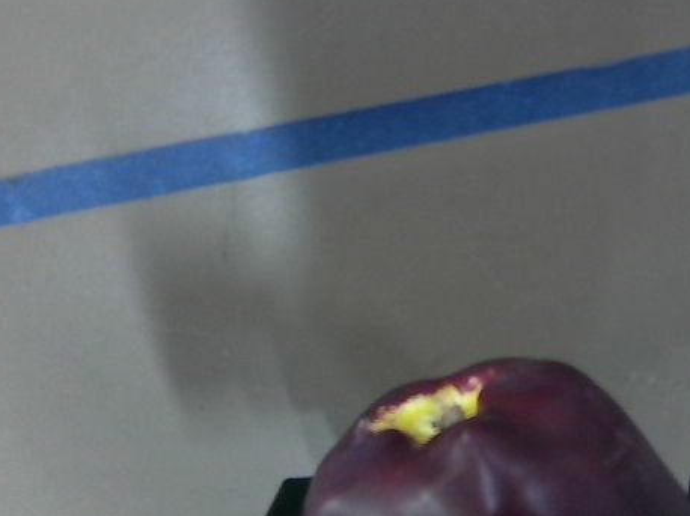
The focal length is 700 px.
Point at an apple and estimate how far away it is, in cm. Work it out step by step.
Pixel: (497, 482)
Edge pixels: (310, 483), (675, 480)
Size in the image = √((675 - 310)² + (483 - 480)²) = 365 px
Real size ≈ 7.9 cm
Distance from the camera = focal length · real size / size in the image = 700 · 7.9 / 365 = 15.2 cm
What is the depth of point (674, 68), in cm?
15.1
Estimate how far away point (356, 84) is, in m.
0.145
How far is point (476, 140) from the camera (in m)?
0.151
